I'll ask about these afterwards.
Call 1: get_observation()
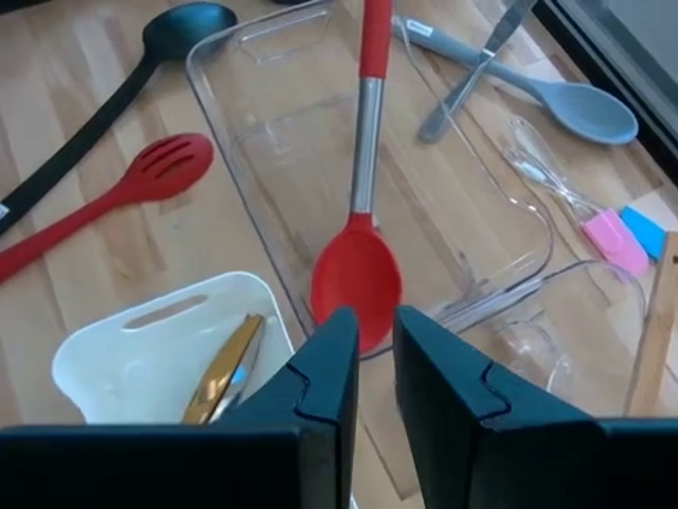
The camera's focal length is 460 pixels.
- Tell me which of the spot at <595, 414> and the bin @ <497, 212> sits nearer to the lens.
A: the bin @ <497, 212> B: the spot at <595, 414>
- B
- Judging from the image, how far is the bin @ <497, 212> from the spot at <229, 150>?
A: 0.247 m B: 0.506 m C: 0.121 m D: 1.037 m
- A
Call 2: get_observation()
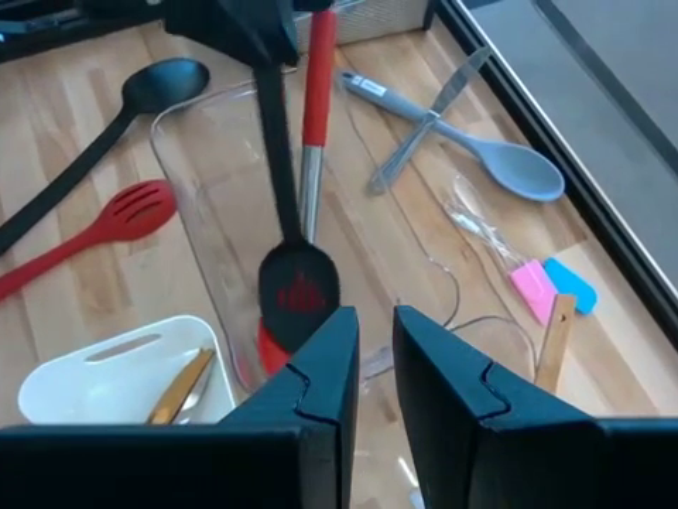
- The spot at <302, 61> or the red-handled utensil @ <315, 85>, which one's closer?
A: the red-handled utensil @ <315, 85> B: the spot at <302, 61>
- A
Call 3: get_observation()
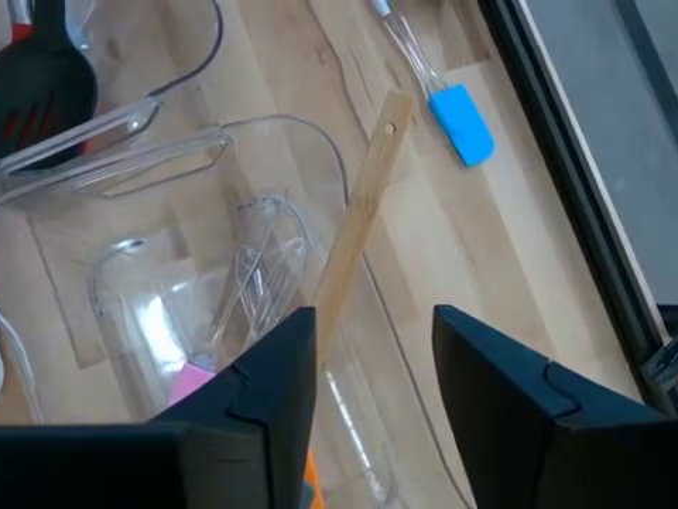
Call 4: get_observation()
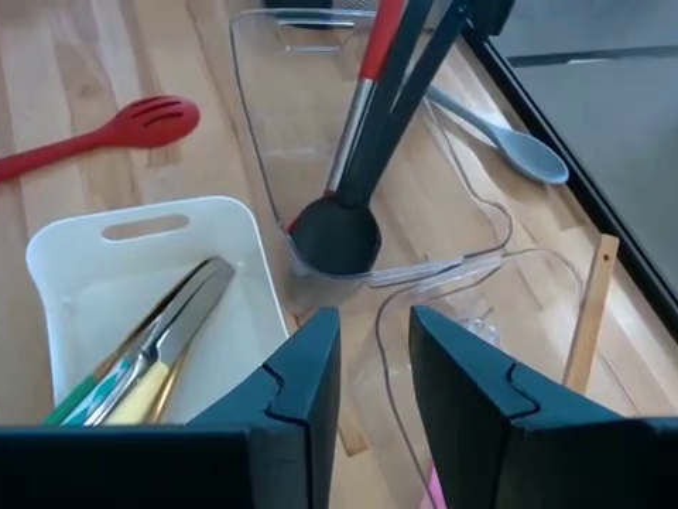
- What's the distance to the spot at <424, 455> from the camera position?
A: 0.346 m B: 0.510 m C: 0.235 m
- A
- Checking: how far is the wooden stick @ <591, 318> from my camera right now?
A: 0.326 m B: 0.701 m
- A
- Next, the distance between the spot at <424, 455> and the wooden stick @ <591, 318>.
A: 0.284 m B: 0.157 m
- B
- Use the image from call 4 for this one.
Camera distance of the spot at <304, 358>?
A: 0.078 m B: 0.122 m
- A
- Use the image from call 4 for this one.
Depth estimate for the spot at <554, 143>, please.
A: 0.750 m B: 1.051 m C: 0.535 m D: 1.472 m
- C
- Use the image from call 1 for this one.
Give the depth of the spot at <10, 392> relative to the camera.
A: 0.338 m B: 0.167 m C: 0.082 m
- A
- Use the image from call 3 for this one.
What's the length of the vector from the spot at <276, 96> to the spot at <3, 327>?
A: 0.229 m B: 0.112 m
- A
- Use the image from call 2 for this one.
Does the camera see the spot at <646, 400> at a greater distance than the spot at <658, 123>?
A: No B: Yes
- A
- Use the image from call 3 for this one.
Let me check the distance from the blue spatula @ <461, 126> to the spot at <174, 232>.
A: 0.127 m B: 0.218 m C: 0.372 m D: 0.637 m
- B
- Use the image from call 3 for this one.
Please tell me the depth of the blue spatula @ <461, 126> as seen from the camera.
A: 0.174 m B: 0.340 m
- B
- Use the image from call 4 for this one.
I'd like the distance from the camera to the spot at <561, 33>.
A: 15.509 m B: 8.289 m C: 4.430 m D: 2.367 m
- D
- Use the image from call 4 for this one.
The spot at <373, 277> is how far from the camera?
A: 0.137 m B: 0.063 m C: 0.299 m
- C
